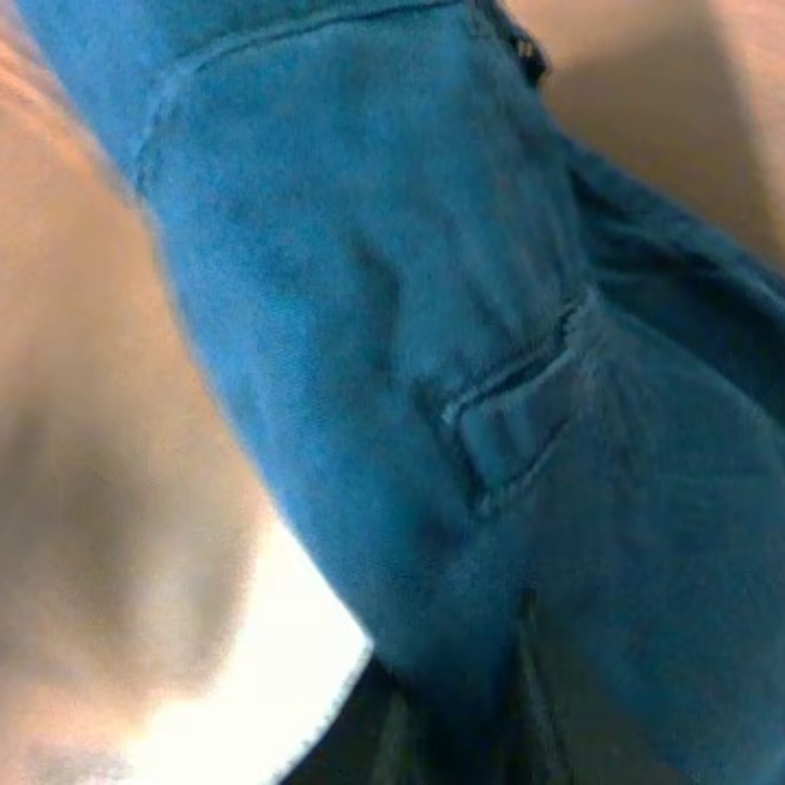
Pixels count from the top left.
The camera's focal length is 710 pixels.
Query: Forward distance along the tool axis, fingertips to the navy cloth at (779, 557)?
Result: Still 14.4 cm.
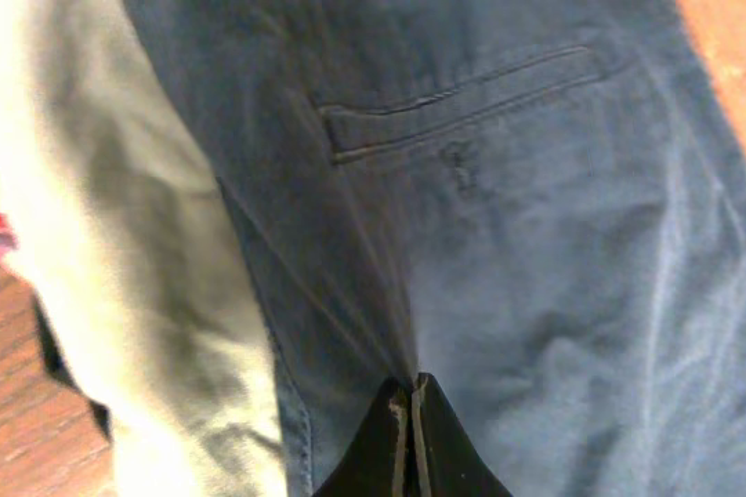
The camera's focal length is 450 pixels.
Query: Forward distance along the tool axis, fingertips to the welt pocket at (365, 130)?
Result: Still 8.3 cm.
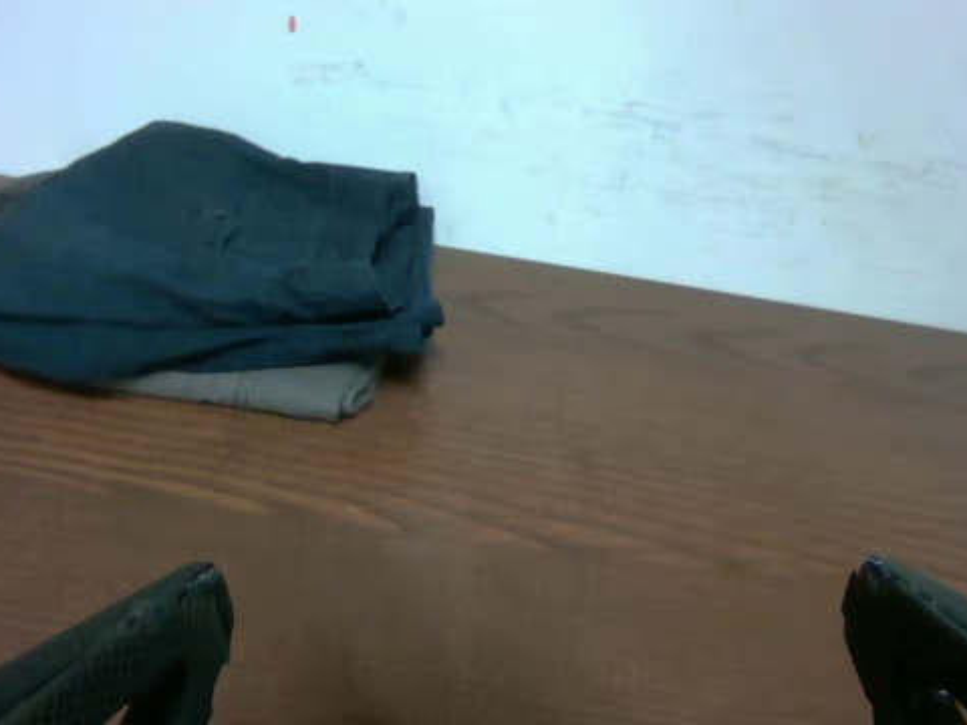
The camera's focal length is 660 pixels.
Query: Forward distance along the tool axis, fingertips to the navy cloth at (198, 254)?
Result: Still 31.6 cm.
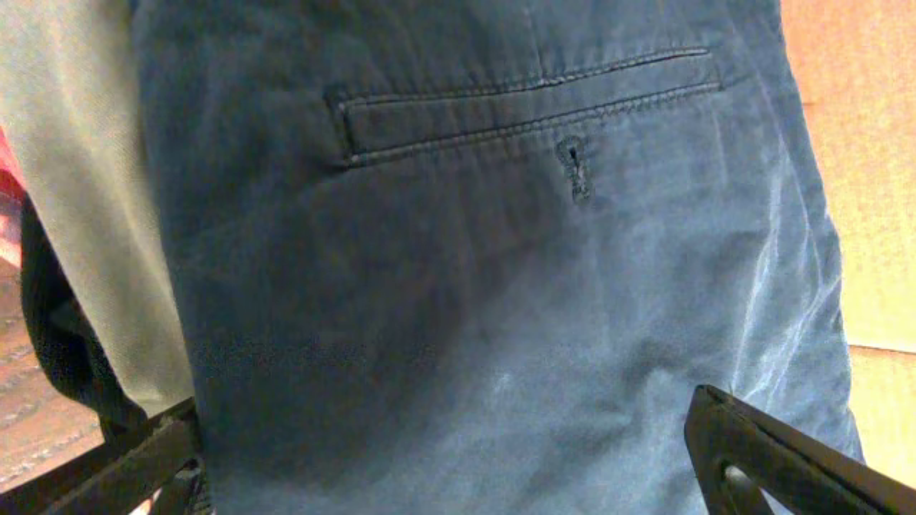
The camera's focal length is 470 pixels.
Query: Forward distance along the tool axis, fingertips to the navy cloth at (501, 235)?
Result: Still 5.0 cm.
